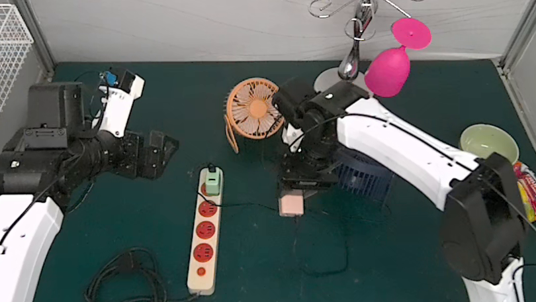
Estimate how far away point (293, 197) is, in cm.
86.6
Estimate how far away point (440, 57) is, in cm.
124.9
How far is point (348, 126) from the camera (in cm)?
64.6
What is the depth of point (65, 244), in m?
0.51
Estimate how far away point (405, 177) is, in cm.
61.0
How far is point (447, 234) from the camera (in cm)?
55.2
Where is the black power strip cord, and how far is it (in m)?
(142, 297), 0.840 m
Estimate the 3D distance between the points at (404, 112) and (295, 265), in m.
0.46
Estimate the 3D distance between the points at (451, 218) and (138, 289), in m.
0.58
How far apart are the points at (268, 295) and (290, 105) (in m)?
0.36
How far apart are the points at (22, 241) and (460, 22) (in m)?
1.07
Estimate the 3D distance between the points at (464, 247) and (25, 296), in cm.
45.7
